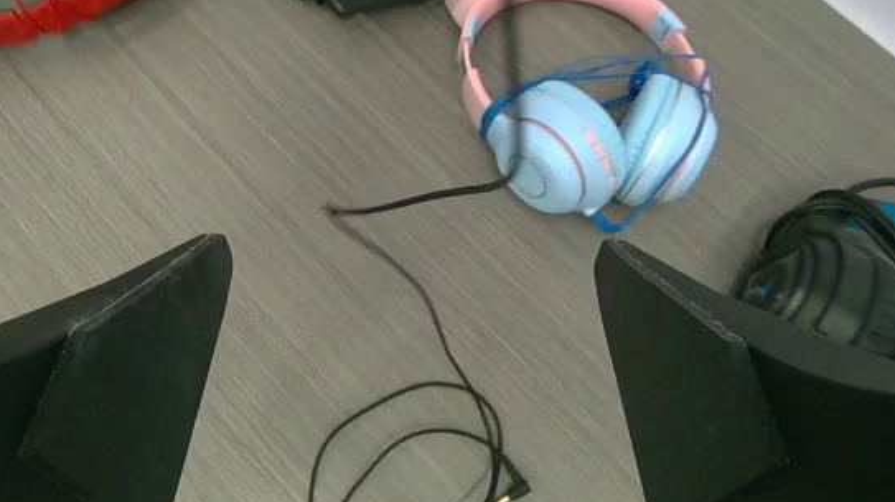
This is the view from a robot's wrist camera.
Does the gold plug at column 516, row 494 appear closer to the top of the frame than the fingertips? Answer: no
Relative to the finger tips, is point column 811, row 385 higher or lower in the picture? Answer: lower
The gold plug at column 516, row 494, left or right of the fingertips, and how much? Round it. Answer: right 0.06 m
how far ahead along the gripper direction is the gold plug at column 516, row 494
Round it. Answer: 0.02 m
